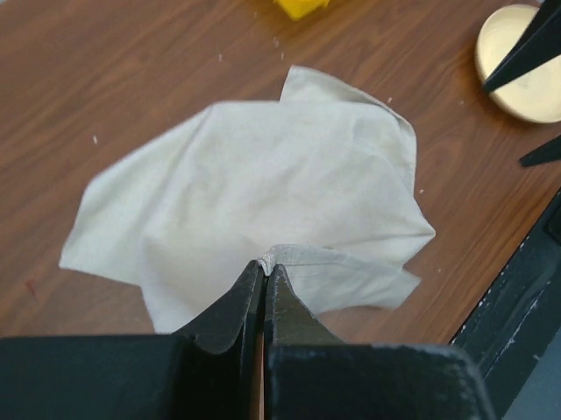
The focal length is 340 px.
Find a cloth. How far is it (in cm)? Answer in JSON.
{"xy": [299, 181], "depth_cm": 44.5}
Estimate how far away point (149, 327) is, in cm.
38.0
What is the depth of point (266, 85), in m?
0.461
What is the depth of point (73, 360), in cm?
3.2
